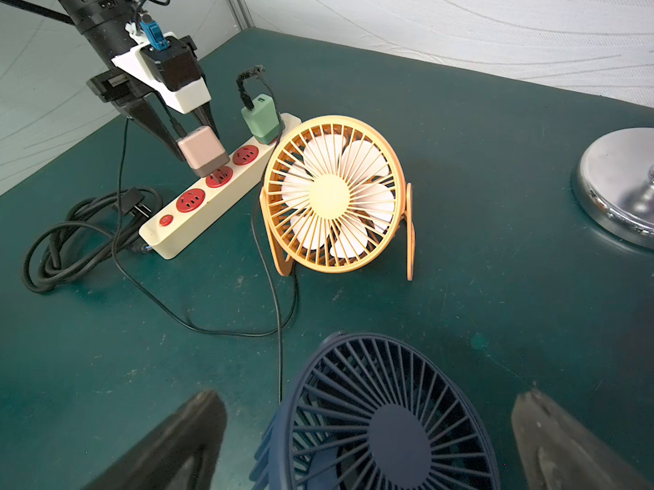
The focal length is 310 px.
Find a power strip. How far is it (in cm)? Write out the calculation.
Pixel: (190, 214)
Endpoints: (151, 247), (273, 146)
Span in the image = sqrt((273 - 151)^2 + (247 - 146)^2) = 158 px
True span: about 19.6 cm
Depth = focal length * true span / span in the image = 310 * 19.6 / 158 = 38.5 cm
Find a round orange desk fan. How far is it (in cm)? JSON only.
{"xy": [336, 193], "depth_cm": 28.8}
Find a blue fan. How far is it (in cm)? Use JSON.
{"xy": [375, 442], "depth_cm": 16.0}
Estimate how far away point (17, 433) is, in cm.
28.8
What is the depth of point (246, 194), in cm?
43.3
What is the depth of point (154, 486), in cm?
7.5
